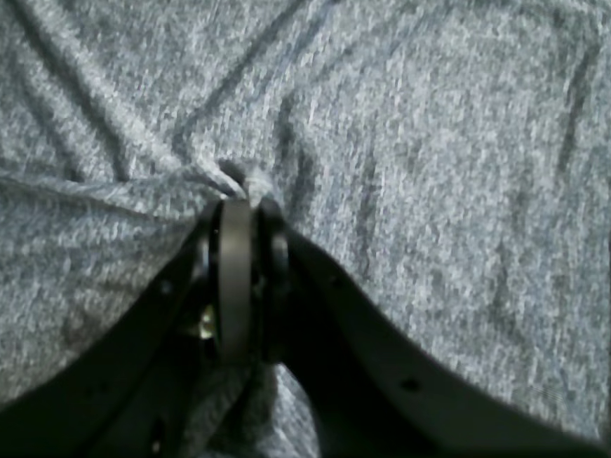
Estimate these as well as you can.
Find the distance between the spot at pixel x=300, y=118 and the camera.
169 mm

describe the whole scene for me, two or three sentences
A dark gripper reaches in from the bottom of the view, with its fingertips at a bunched-up bit of heathered grey fabric. The fabric fills nearly all of the frame, with folds and creases spreading out from the fingertips. The gripper is blurry while the weave of the cloth is fairly clear.

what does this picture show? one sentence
A close-up of dark gripper fingers at a fold in a piece of heathered grey fabric.

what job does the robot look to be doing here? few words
Gripping or handling cloth

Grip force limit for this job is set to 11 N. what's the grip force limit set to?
The grip force limit is 11 N.

